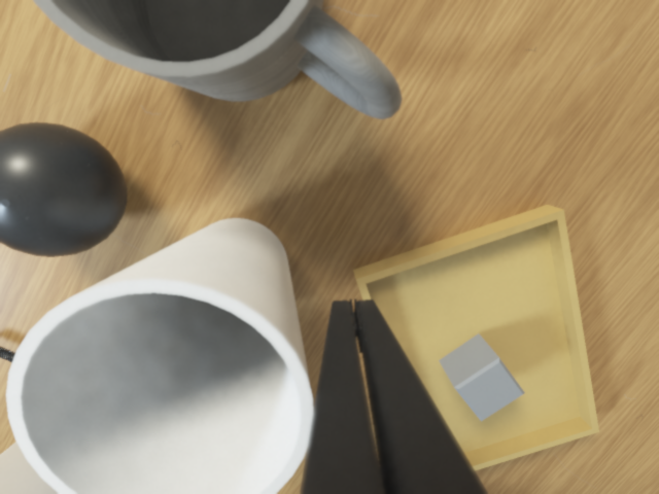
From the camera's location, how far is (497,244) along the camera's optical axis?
196mm

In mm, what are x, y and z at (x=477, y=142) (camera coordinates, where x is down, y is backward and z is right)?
(-49, -184, 69)

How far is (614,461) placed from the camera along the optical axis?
0.244m

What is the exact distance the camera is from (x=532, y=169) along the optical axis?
18.9 centimetres

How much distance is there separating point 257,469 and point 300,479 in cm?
14.8

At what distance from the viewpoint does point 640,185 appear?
0.195 metres

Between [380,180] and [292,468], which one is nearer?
[292,468]

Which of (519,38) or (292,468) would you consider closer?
(292,468)

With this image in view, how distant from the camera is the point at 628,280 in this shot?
0.687 ft

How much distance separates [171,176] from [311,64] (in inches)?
3.20

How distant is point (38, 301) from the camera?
194 millimetres

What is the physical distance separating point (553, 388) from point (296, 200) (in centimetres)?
17.8

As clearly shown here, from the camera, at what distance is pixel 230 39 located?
162 millimetres

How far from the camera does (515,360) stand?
216 mm

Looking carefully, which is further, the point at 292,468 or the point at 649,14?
the point at 649,14

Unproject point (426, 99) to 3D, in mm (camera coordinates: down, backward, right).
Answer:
(-66, -177, 44)

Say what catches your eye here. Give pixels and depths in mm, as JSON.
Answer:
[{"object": "ball", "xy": [57, 190], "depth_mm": 134}, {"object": "cup", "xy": [170, 375], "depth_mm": 144}, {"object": "tray", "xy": [507, 314], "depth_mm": 207}, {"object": "block", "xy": [481, 377], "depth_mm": 187}]

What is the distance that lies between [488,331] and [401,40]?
0.489ft
